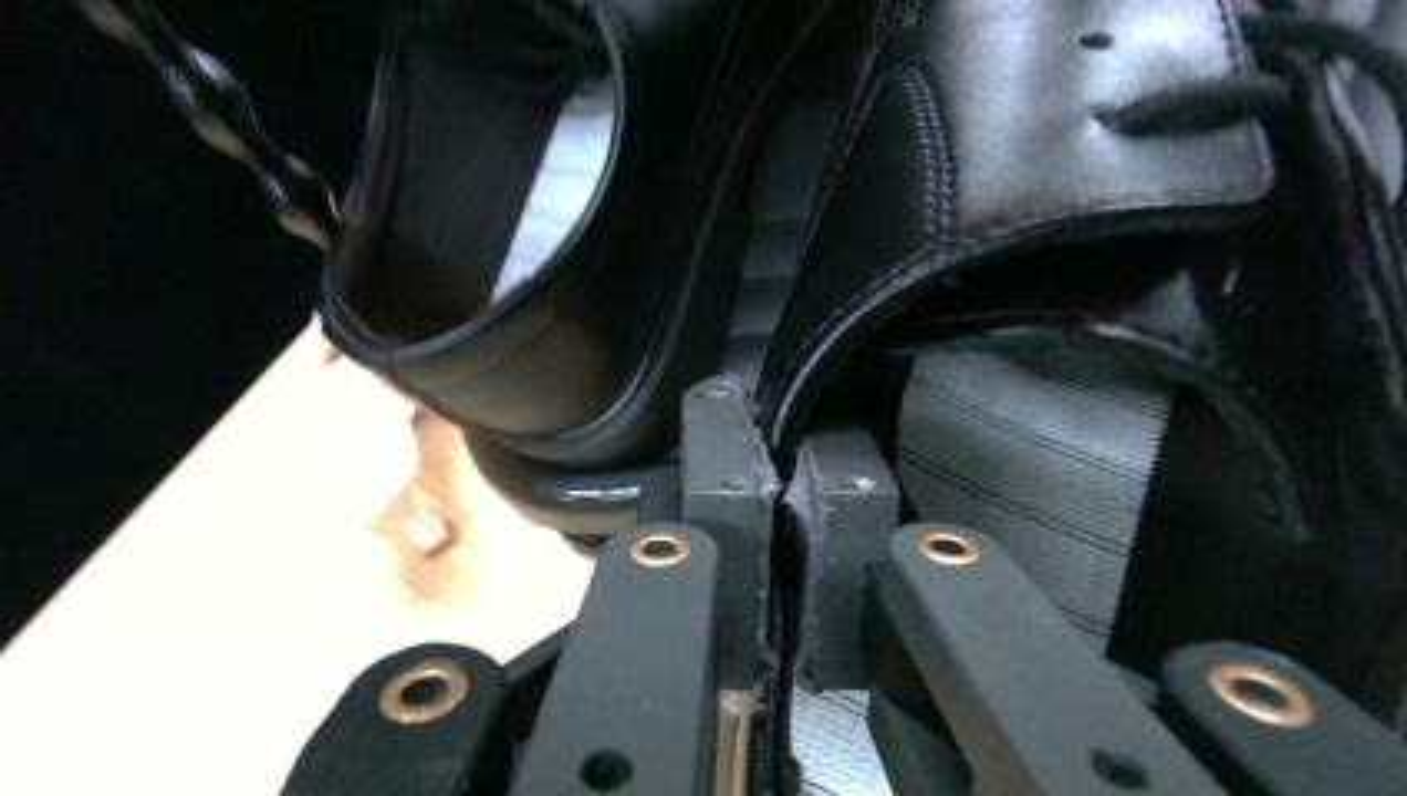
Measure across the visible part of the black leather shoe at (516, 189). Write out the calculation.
Physical size ≈ 10.5 cm
Opposite edges: (366, 148), (737, 249)
Apparent size = sqrt((737 - 366)^2 + (249 - 148)^2) = 385 px
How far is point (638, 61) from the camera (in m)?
0.158
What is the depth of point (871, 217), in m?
0.090
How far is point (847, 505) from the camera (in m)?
0.079
